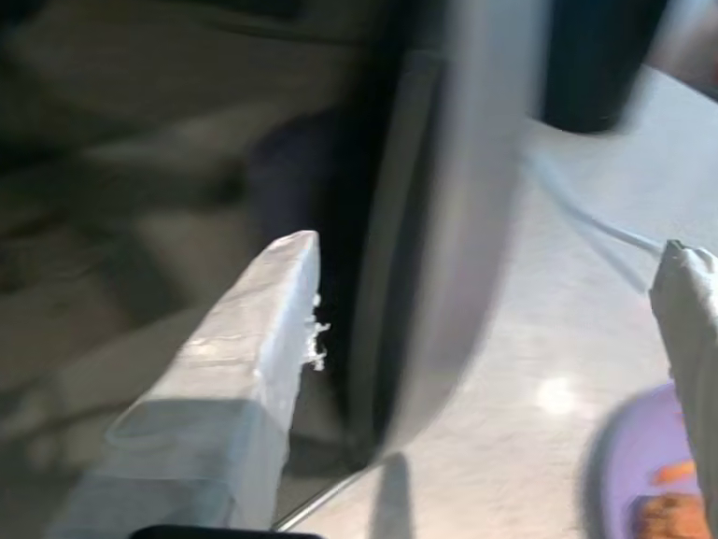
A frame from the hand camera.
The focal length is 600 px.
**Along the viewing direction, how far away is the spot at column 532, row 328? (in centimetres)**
40.8 cm

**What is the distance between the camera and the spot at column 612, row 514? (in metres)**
0.300 m

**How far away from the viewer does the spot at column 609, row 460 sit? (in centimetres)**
32.1 cm

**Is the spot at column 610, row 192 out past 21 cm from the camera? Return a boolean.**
True

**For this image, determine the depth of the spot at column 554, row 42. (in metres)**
0.530 m

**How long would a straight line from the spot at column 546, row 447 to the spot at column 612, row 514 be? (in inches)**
2.2 in

